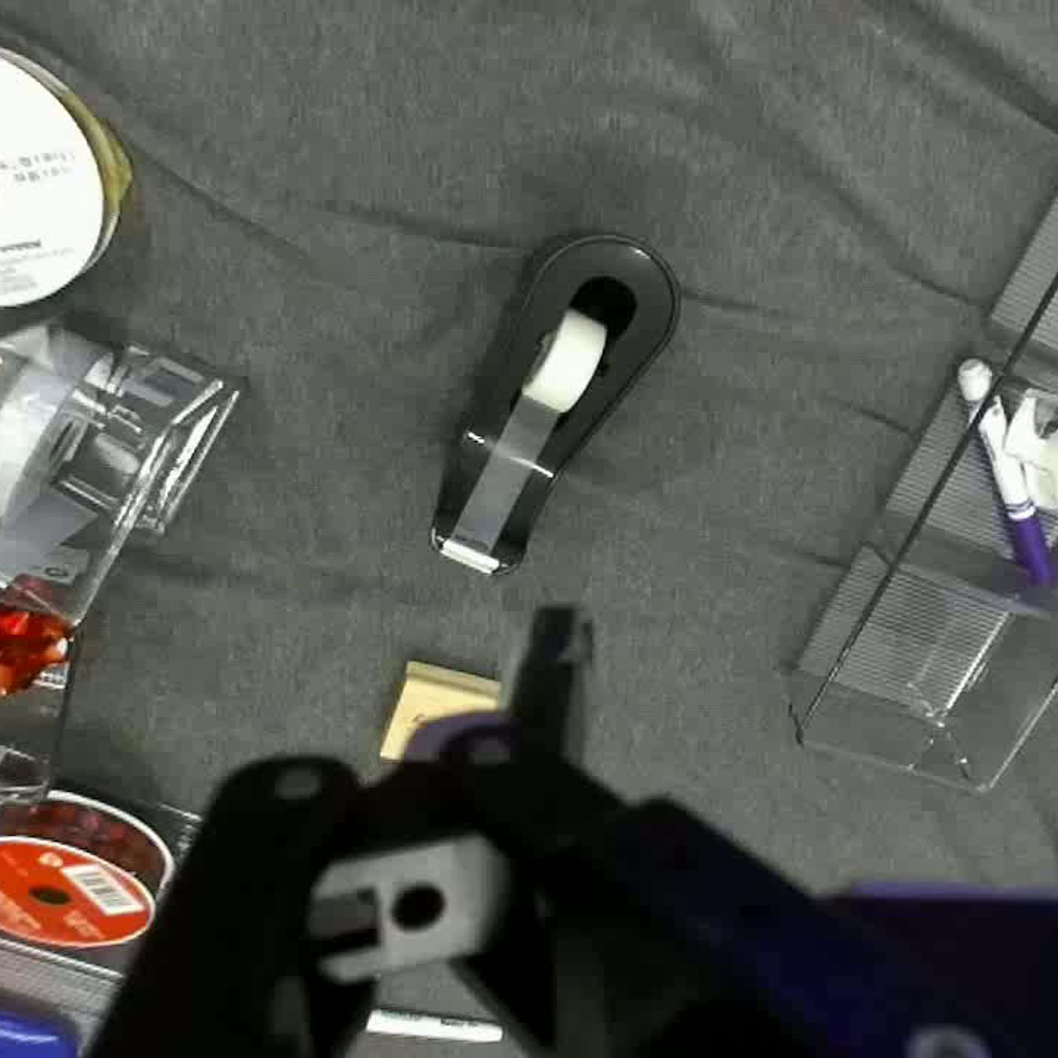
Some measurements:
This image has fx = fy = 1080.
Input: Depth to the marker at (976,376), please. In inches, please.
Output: 22.4 inches.
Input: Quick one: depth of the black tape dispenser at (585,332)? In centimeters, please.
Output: 46.1 centimeters.
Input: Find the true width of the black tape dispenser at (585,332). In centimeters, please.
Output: 5.7 centimeters.
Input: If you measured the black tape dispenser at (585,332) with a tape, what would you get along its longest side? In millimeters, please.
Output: 161 millimeters.
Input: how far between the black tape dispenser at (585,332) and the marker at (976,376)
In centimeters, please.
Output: 22.4 centimeters.
